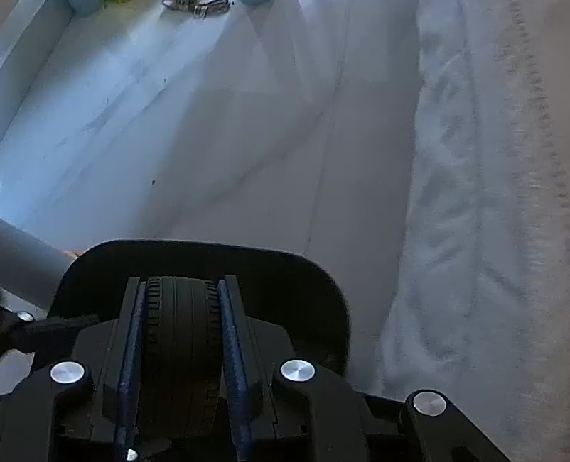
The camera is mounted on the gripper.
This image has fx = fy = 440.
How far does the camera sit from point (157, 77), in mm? 759
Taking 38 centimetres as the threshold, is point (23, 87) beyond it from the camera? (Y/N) Y
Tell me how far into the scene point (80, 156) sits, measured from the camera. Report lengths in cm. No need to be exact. 72
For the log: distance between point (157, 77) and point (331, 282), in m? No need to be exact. 0.64
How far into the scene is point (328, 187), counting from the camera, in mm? 607
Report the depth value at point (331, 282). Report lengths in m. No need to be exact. 0.27
